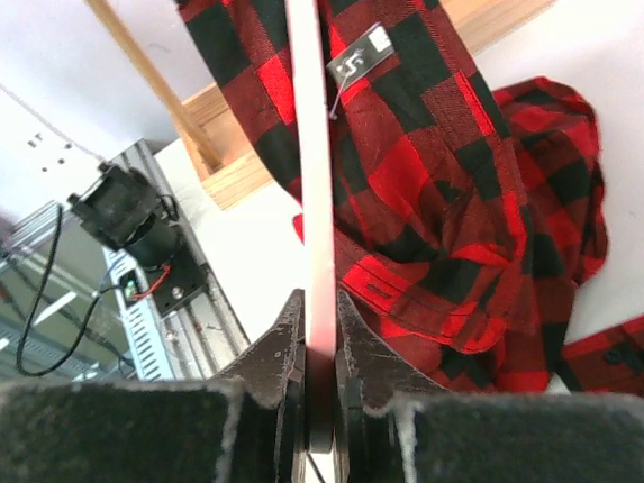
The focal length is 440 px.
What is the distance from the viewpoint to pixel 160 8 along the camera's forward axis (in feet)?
2.317

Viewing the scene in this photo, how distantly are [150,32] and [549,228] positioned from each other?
674 millimetres

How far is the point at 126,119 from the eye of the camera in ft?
2.575

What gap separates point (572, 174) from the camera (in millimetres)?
423

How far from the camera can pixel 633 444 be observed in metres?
0.032

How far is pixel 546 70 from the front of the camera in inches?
22.40

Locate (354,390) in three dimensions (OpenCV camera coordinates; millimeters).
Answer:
(5, 25, 72)

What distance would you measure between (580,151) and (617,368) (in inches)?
8.32

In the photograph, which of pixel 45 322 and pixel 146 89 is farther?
pixel 45 322

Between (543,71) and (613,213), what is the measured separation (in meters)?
0.245

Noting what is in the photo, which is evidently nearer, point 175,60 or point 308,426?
point 308,426

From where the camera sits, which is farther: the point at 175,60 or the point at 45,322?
the point at 45,322

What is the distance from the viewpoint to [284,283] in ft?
1.668

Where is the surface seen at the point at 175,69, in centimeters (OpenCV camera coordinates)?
(-25.7, -30.3, 77.4)

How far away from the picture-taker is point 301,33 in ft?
0.436

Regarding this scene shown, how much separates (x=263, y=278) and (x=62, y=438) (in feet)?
1.628

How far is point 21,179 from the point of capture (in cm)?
75.1

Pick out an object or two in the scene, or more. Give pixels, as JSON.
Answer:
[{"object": "small white tag", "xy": [362, 57]}]
